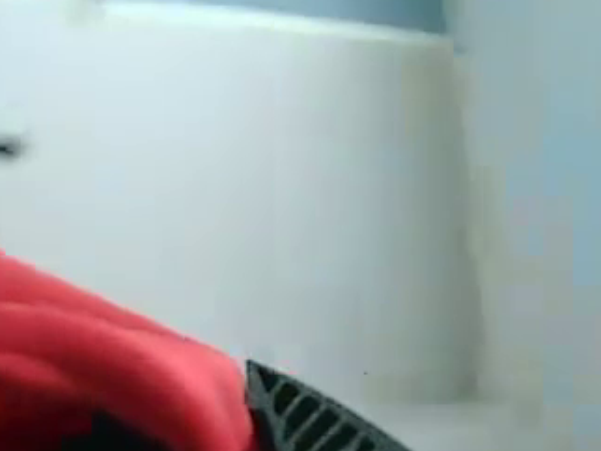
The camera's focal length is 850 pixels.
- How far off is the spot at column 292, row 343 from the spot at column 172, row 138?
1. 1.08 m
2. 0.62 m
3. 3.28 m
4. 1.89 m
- 2. 0.62 m
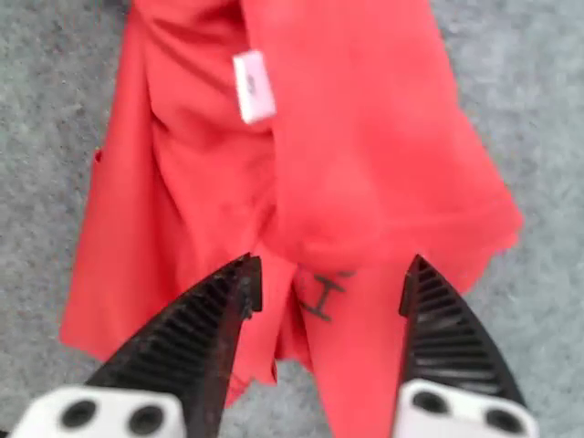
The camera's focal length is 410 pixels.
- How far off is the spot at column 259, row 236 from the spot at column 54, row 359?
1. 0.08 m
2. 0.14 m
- 2. 0.14 m
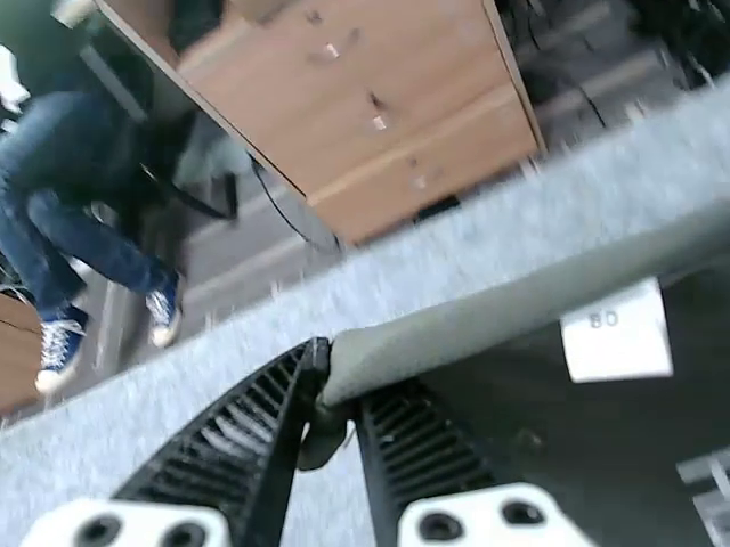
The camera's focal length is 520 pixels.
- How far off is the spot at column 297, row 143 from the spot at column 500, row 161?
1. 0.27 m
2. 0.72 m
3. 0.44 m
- 3. 0.44 m
